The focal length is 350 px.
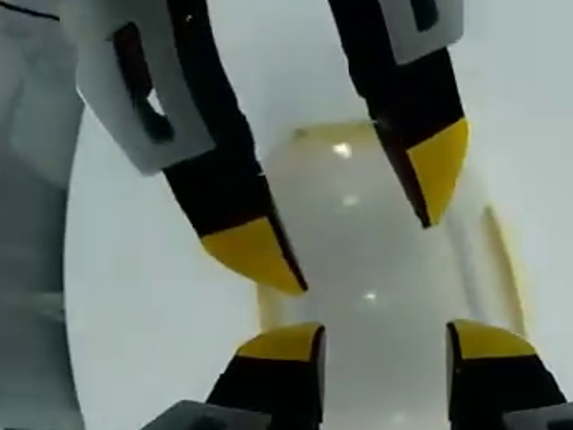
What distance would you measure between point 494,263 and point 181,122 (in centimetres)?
20.2

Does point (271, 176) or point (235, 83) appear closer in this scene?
point (271, 176)

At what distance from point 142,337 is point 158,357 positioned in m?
0.020

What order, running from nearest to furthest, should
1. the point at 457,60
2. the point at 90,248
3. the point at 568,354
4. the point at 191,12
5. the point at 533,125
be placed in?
the point at 191,12, the point at 568,354, the point at 533,125, the point at 457,60, the point at 90,248

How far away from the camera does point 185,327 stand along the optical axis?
0.238m

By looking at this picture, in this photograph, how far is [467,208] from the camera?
211mm

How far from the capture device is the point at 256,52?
294 mm

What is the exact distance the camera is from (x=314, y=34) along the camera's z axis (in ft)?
0.934

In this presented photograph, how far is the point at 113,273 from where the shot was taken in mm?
265

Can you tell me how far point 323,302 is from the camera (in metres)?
0.220

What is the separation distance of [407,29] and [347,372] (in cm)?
19.5

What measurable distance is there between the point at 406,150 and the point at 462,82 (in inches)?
7.63

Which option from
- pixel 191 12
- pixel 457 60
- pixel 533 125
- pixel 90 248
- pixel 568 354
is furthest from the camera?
pixel 90 248

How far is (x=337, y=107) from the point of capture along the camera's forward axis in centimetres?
25.6

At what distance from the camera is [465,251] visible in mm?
204

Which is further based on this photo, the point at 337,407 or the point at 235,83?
the point at 235,83

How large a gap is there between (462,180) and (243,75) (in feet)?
0.658

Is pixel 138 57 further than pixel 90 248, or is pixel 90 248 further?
pixel 90 248

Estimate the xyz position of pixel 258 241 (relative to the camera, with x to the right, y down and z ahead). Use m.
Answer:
(-0.009, 0.008, 0.108)

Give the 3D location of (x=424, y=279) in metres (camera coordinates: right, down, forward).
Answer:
(0.084, 0.043, 0.207)

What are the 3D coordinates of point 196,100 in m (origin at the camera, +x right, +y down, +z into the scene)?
(-0.023, -0.026, 0.080)

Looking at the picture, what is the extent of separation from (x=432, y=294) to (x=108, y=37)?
0.689 ft

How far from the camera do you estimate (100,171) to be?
0.299 meters
